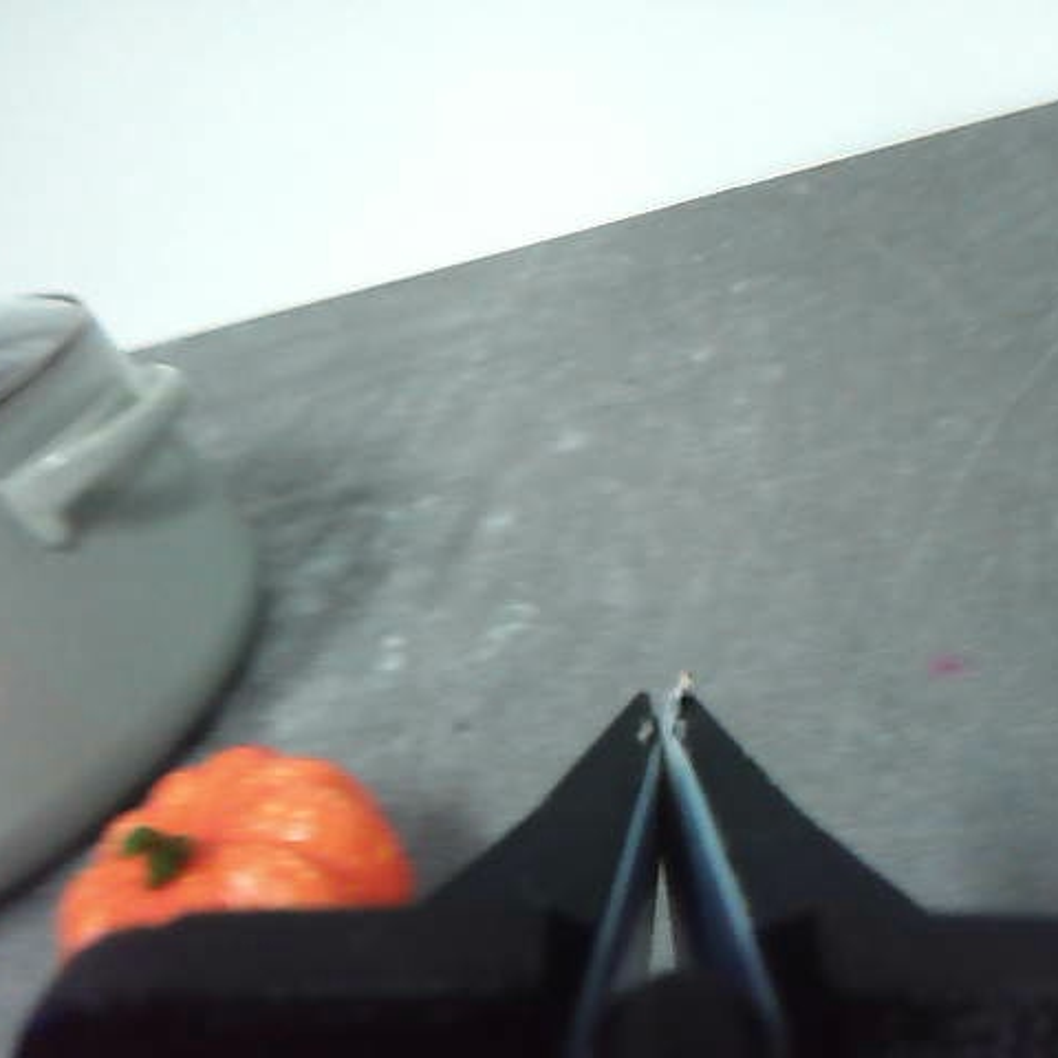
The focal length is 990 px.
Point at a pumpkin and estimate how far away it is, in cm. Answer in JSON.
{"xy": [234, 856], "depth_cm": 23.7}
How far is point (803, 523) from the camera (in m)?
0.363
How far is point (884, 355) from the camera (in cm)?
44.9
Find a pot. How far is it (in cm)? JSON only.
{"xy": [62, 598], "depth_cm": 30.5}
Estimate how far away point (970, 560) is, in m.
0.320
